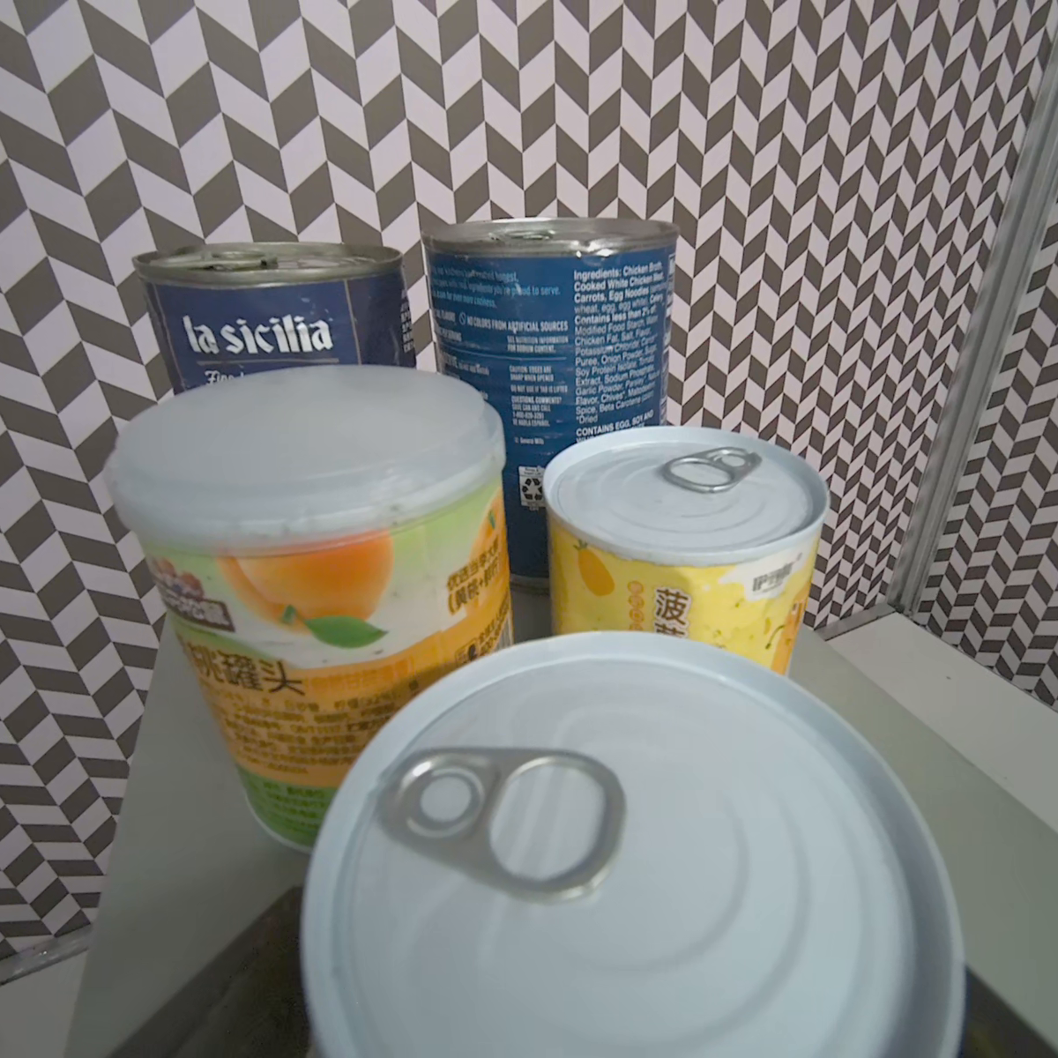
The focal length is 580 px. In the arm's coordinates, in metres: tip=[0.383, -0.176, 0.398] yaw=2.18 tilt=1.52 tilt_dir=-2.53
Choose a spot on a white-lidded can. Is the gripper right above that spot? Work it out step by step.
White-lidded can: at (626, 857)
Spot straight below the gripper: (570, 922)
Gap right in the picture ≈ 0.008 m
Gap up in the picture ≈ -0.004 m
Picture right, in the arm's axes = (cos(yaw), sin(yaw)) = (cos(2.18), sin(2.18)) = (-0.572, 0.820)
Picture up, in the arm's axes = (-sin(yaw), cos(yaw)) = (-0.820, -0.572)
Move = gap right * picture right + gap up * picture up = 0.008 * (-0.572, 0.820) + (-0.004) * (-0.820, -0.572) = (-0.001, 0.009) m
Goal = tip + move = (0.383, -0.176) + (-0.001, 0.009) = (0.382, -0.167) m
Length of the move = sqrt((-0.001)^2 + 0.009^2) = 0.009 m
Lined up (within 0.02 m)? 0.009 < 0.02, so yes
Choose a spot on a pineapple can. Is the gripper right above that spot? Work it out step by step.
Pineapple can: at (685, 512)
Spot straight below the gripper: (570, 922)
Gap right in the picture ≈ 0.031 m
Gap up in the picture ≈ 0.081 m
Picture right, in the arm's axes = (cos(yaw), sin(yaw)) = (cos(2.18), sin(2.18)) = (-0.572, 0.820)
Picture up, in the arm's axes = (-sin(yaw), cos(yaw)) = (-0.820, -0.572)
Move = gap right * picture right + gap up * picture up = 0.031 * (-0.572, 0.820) + 0.081 * (-0.820, -0.572) = (-0.084, -0.021) m
Goal = tip + move = (0.383, -0.176) + (-0.084, -0.021) = (0.299, -0.197) m
Length of the move = sqrt((-0.084)^2 + (-0.021)^2) = 0.087 m
Lined up (within 0.02 m)? 0.087 >= 0.02, so no
